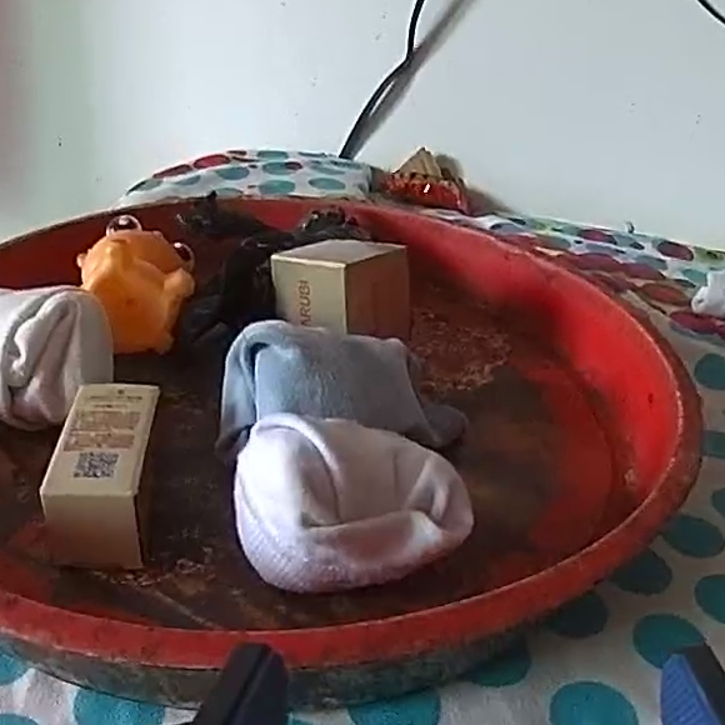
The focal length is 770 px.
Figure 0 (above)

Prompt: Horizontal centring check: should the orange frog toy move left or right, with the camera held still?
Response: right

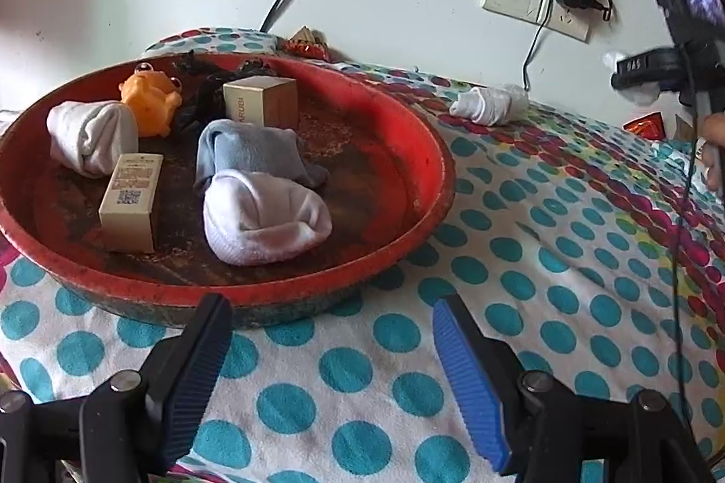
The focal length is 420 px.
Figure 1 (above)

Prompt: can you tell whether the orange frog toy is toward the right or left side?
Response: left

